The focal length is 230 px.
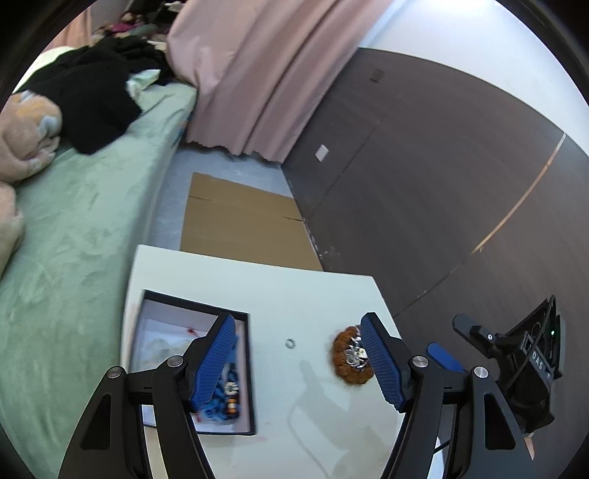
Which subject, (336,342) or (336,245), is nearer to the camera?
(336,342)

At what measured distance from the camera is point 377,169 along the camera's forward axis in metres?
0.908

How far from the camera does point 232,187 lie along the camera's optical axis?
1.227 m

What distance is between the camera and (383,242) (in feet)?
2.800

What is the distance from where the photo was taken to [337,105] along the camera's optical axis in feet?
3.944

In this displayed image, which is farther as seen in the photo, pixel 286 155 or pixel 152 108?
pixel 286 155

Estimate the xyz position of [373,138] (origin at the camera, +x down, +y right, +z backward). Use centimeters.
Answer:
(-56.5, 37.1, -94.0)

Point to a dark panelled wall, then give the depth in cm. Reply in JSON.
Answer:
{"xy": [423, 177], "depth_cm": 71.4}

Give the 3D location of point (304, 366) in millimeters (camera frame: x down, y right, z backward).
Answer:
(139, 11, -262)

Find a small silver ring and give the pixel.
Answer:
(290, 343)

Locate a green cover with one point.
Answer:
(74, 228)

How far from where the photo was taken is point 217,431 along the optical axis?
15.4 cm

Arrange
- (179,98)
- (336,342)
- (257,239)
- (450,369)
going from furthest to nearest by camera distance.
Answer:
(257,239)
(179,98)
(336,342)
(450,369)

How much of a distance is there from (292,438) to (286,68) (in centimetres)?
160.4

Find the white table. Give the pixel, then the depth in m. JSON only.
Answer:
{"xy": [280, 291], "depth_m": 0.325}

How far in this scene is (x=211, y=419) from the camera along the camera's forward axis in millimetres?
156

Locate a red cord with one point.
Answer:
[191,331]

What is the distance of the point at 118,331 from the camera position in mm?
180

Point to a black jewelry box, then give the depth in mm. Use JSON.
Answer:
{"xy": [246, 372], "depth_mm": 174}

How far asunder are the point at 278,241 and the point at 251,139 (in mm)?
803

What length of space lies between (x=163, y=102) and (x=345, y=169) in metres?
0.903

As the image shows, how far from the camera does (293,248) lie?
1.134m

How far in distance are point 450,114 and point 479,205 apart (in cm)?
39.9
